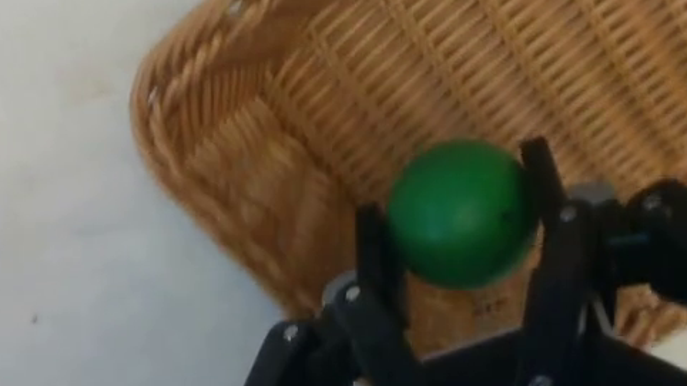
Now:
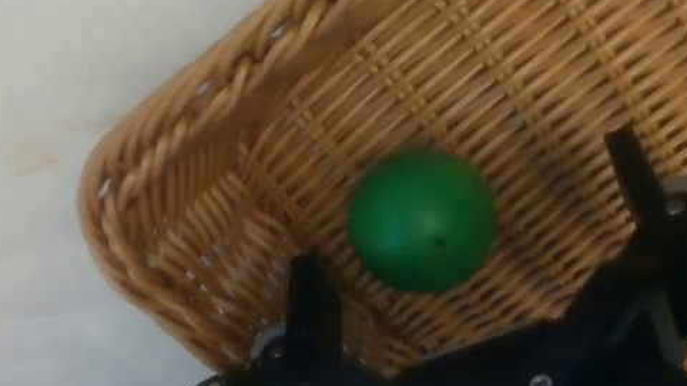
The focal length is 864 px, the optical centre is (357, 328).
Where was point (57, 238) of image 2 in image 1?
[106, 163]
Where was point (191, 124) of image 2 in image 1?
[226, 37]
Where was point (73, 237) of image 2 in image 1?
[120, 161]
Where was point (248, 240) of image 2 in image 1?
[272, 156]
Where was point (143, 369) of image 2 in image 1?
[177, 287]
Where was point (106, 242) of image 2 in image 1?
[152, 141]
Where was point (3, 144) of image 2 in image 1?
[63, 75]
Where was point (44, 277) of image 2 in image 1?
[94, 199]
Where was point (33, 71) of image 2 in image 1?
[91, 9]
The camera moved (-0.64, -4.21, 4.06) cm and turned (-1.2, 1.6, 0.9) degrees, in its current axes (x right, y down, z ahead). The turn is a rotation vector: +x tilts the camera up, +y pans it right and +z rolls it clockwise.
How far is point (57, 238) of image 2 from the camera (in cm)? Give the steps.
In image 1: (106, 163)
Lens distortion: small
With the camera's turn undone = (106, 163) rotated by (1.2, -1.6, -0.9) degrees = (76, 147)
Shift in y = 147 − 238 = -91 px
Pixels from centre = 147 − 328 = -181 px
Depth = (focal length × move down − pixels from centre × move ahead) / shift = (864 × (-4.21) − (-181) × 4.06) / (-91) = (-3637.44 − (-734.86)) / (-91) = -2902.58 / (-91) = 31.9 cm
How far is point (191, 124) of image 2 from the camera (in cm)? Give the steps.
In image 1: (226, 37)
Lens distortion: small
With the camera's turn undone = (226, 37) rotated by (1.2, -1.6, -0.9) degrees = (195, 18)
Shift in y = 18 − 124 = -106 px
Pixels from centre = 18 − 328 = -310 px
Depth = (focal length × move down − pixels from centre × move ahead) / shift = (864 × (-4.21) − (-310) × 4.06) / (-106) = (-3637.44 − (-1258.6)) / (-106) = -2378.84 / (-106) = 22.4 cm
